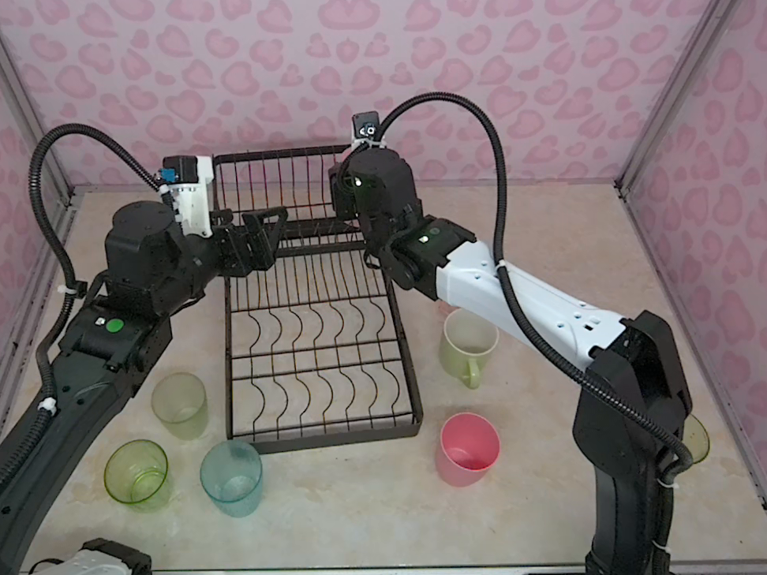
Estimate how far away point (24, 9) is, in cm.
96.5
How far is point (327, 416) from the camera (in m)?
0.893
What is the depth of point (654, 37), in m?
1.017
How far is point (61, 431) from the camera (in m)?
0.470
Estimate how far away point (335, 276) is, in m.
1.057
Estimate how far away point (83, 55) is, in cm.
102.9
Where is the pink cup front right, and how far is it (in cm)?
(469, 446), 85.9 cm
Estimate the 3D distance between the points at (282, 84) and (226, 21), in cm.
15.2
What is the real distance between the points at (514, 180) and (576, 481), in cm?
63.0
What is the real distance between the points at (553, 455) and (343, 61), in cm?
73.0
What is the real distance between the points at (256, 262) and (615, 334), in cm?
36.7
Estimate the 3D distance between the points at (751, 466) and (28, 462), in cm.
101.9
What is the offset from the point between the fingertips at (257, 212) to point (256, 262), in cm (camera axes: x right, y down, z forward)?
0.6, 5.9, -7.5
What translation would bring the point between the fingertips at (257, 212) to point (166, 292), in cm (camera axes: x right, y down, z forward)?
-7.8, 8.7, -14.5
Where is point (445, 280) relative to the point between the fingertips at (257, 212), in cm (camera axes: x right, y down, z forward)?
20.8, 7.6, -12.9
